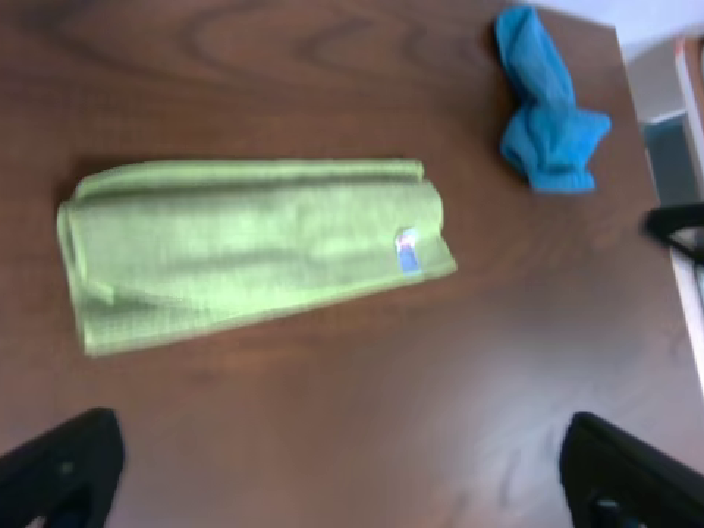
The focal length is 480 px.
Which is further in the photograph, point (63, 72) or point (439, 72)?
point (439, 72)

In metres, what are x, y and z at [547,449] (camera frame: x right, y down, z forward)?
(0.221, 0.210, 0.543)

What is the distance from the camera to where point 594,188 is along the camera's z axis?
699 mm

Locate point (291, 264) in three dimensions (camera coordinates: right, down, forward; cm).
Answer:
(-4.4, 0.1, 34.2)

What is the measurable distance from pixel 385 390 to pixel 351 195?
167mm

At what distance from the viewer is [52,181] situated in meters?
0.276

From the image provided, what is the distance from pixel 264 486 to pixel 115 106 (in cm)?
27.5

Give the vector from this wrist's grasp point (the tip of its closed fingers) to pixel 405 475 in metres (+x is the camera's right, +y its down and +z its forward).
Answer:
(0.049, 0.147, 0.312)

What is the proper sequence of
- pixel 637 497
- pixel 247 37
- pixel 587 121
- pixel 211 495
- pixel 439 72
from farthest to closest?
pixel 587 121 > pixel 439 72 > pixel 247 37 > pixel 211 495 > pixel 637 497

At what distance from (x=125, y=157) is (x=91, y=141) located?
0.070 ft

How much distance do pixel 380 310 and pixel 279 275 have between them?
0.118 meters

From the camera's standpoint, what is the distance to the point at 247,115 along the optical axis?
36.4 cm

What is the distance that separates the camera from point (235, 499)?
31.5 centimetres

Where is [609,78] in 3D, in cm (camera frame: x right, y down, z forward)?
(42.4, -30.7, 79.5)

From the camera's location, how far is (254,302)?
0.320 m

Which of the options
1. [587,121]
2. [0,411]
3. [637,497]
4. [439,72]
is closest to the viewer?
[637,497]

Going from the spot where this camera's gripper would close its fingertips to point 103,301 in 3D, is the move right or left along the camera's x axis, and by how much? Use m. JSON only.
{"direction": "left", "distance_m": 0.138}

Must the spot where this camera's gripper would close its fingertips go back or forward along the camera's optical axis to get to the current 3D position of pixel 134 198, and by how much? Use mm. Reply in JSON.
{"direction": "forward", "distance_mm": 181}

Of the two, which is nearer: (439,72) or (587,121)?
(439,72)

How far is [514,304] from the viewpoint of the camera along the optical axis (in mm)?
540

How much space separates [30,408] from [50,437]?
0.225 metres

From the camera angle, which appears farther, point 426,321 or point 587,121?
point 587,121

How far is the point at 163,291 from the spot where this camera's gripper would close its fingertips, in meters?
0.213

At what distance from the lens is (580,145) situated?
0.629 metres

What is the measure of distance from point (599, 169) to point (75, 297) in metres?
0.713

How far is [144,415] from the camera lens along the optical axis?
0.949 feet

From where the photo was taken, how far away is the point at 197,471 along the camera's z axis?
303mm
